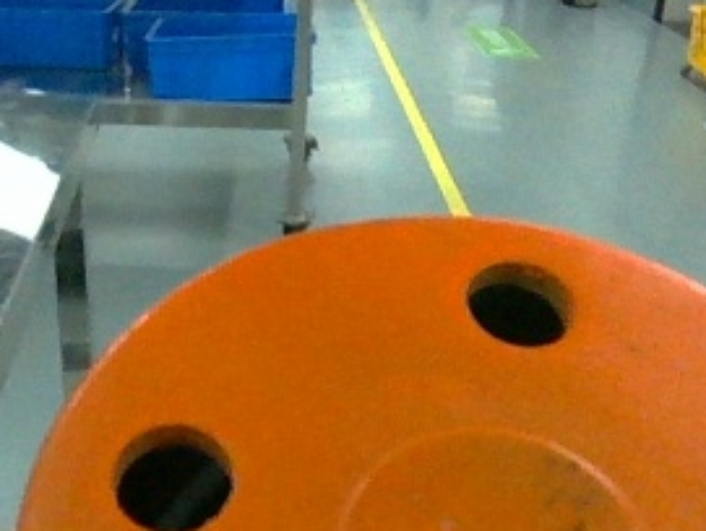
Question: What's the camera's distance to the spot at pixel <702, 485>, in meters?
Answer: 0.082

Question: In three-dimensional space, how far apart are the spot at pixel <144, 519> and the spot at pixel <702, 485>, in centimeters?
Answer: 4.5

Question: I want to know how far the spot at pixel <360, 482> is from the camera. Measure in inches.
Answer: 3.1

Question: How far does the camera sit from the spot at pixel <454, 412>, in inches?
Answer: 3.3

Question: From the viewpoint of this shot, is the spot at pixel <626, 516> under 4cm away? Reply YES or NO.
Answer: NO

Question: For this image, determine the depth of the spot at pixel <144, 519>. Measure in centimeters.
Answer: 8.7

